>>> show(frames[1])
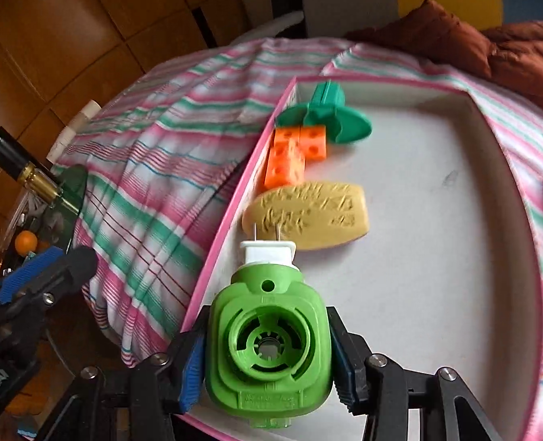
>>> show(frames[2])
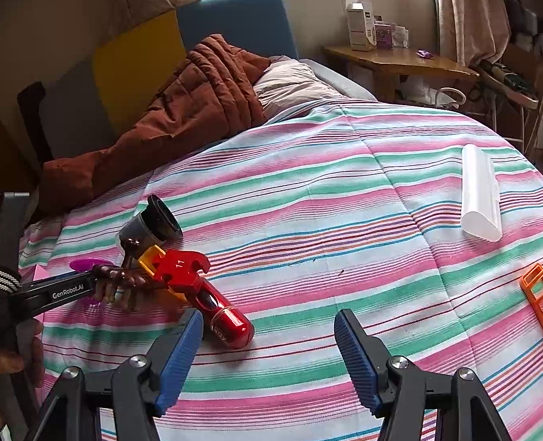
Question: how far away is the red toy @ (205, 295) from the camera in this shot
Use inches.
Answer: 7.2in

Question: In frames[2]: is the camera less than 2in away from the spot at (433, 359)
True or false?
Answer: false

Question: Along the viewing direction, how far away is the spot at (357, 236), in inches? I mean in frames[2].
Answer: 8.7in

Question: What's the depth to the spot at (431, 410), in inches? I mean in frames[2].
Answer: 4.0in

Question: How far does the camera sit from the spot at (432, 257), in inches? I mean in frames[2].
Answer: 7.3in

